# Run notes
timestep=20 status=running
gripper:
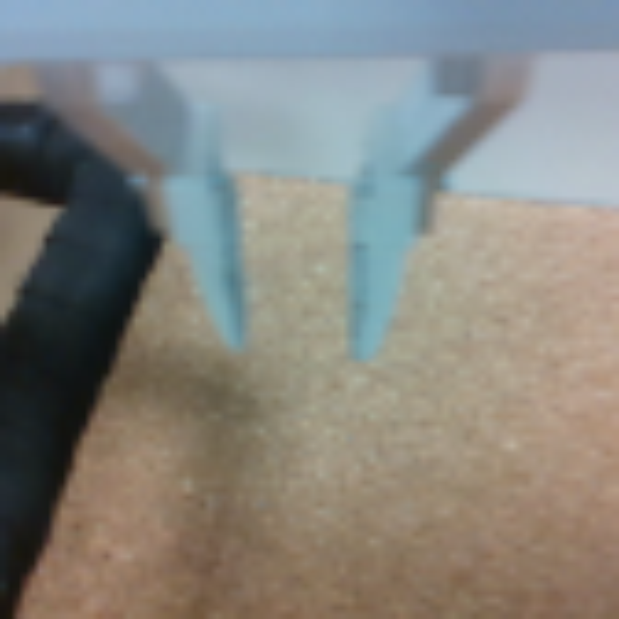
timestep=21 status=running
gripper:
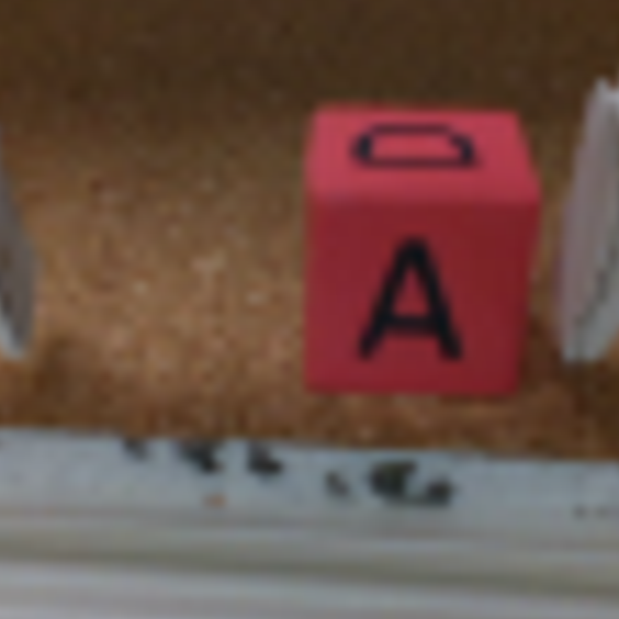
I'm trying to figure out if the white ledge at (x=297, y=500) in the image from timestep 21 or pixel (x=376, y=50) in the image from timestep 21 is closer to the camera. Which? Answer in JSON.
{"answer": "white ledge at (x=297, y=500) in the image from timestep 21"}
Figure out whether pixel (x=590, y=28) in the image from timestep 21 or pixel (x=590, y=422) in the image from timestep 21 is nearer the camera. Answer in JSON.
{"answer": "pixel (x=590, y=422) in the image from timestep 21"}
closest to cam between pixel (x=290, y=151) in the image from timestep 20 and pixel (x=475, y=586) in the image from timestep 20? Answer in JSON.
{"answer": "pixel (x=475, y=586) in the image from timestep 20"}
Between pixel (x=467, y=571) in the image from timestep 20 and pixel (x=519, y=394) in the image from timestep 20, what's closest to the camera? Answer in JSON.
{"answer": "pixel (x=467, y=571) in the image from timestep 20"}
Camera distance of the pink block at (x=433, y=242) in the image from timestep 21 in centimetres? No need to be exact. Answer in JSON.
{"answer_cm": 18}
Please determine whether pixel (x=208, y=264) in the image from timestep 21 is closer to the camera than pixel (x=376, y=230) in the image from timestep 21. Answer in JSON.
{"answer": false}
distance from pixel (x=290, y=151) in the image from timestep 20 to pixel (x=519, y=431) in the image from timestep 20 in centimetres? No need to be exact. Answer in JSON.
{"answer_cm": 21}
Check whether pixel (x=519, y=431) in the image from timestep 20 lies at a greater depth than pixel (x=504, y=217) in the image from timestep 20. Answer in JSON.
{"answer": false}
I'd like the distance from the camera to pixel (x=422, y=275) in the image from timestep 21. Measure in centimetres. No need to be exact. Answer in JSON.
{"answer_cm": 18}
